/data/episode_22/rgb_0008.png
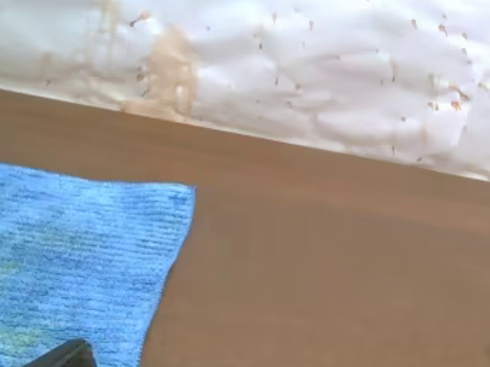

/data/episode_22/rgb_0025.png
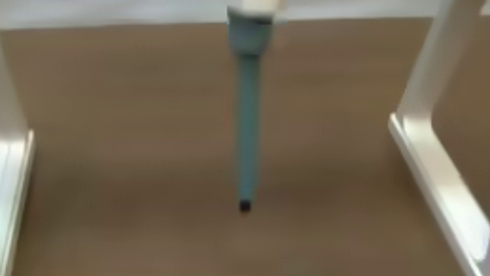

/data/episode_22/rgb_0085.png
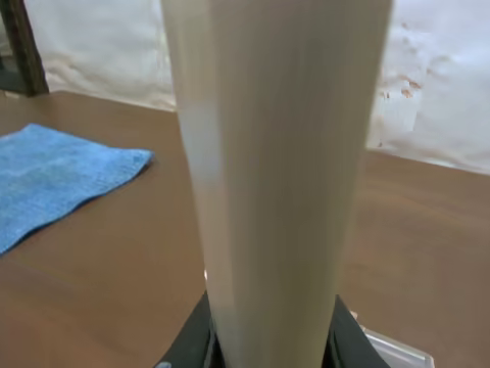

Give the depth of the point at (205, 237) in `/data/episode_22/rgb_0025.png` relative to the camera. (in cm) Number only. 37.9
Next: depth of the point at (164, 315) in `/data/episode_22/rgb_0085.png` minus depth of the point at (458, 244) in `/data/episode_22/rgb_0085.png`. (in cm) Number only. -5.6
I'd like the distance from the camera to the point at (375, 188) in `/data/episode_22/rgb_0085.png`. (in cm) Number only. 41.6
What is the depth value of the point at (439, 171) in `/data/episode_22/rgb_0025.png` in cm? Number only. 41.7
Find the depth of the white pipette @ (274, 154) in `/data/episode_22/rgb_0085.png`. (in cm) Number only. 4.5
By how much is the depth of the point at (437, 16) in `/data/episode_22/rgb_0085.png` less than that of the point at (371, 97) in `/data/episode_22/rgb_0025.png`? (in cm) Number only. 10.7
